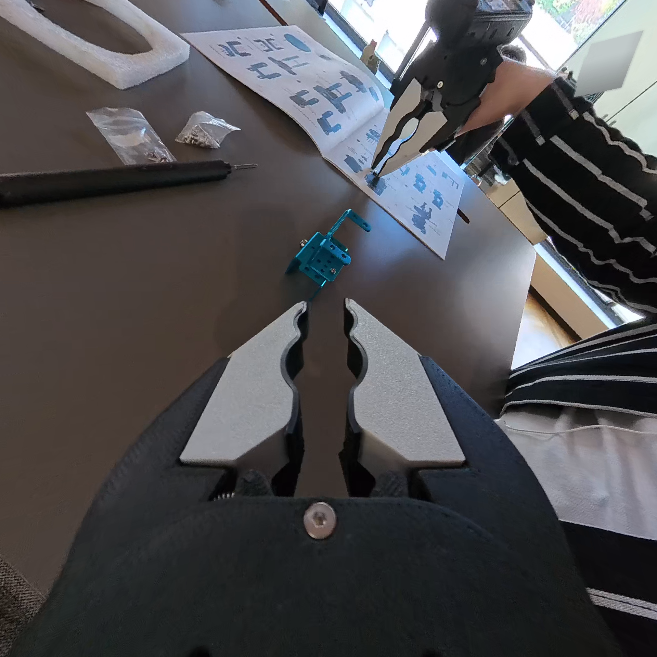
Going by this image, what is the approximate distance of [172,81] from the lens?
27.7 cm

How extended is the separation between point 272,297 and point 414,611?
204mm

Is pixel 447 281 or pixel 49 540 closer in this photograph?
pixel 49 540

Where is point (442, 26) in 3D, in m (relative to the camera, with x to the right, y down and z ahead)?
(0.094, -0.247, 0.226)

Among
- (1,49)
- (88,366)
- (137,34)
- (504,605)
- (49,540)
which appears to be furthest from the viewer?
(137,34)

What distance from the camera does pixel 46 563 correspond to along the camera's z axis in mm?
115

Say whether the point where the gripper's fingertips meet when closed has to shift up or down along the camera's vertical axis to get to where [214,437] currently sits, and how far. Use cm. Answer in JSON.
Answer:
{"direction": "down", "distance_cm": 4.2}

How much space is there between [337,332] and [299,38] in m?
0.549

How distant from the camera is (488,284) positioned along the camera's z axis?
16.26 inches

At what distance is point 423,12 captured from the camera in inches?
101.12

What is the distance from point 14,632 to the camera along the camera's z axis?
10.5 cm

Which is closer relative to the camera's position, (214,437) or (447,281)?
(214,437)

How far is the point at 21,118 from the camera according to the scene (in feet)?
0.620

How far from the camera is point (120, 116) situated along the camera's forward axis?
0.219 metres

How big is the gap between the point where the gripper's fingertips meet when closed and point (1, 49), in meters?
0.313

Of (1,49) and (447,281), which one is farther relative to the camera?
(447,281)

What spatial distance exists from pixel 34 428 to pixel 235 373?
0.121 m

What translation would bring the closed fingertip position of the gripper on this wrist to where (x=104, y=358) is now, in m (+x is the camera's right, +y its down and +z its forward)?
(-0.125, 0.031, 0.002)

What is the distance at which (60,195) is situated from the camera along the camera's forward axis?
173 millimetres

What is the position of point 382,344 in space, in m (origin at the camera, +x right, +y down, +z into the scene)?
(0.020, 0.006, 0.101)

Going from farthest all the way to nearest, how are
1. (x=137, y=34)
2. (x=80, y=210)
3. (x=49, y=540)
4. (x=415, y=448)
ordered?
1. (x=137, y=34)
2. (x=80, y=210)
3. (x=49, y=540)
4. (x=415, y=448)

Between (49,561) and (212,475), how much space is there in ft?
0.409

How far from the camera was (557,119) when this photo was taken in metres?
0.304

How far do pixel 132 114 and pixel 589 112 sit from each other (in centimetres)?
44.9

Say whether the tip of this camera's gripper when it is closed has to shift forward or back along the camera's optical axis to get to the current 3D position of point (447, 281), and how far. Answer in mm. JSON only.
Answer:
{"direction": "forward", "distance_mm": 210}

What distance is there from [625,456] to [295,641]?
0.269m

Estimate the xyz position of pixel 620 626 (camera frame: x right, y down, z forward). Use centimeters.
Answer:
(14.2, 14.5, 13.4)
